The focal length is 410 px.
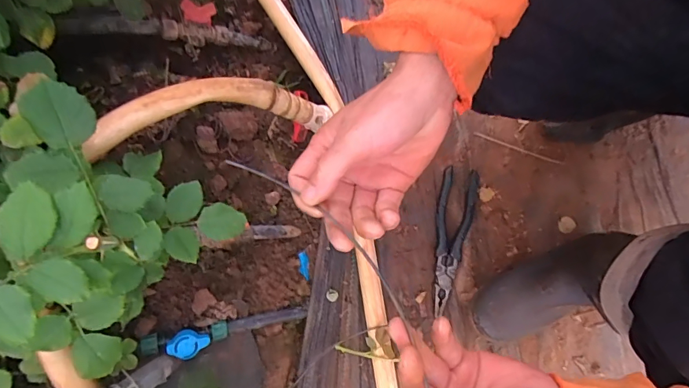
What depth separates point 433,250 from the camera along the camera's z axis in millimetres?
618

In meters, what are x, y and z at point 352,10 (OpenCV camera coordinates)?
(0.013, -0.314, 0.706)

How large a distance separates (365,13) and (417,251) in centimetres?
41.7

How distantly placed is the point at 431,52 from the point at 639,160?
1.863 feet

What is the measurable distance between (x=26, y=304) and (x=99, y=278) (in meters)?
0.04

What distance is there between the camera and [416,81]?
0.27 m

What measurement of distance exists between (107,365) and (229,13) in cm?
50.6

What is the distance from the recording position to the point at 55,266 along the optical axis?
9.50 inches

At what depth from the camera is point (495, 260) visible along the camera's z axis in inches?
24.80

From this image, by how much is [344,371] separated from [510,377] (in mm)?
362

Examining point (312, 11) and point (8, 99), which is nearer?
point (8, 99)

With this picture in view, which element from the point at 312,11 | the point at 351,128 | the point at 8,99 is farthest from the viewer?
the point at 312,11

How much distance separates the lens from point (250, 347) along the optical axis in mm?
550

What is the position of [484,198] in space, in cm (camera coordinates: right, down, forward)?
(22.0, 0.7, 64.5)

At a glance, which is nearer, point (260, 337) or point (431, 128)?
point (431, 128)

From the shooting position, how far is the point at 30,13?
0.41m

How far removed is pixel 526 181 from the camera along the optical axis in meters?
0.65

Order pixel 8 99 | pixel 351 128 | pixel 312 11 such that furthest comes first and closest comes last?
1. pixel 312 11
2. pixel 8 99
3. pixel 351 128

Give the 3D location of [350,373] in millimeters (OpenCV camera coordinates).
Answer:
(9, 256, 587)

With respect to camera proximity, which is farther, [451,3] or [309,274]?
[309,274]

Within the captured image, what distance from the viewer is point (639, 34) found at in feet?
1.14

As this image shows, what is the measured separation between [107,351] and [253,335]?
23.8 cm

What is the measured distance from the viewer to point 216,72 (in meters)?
0.62
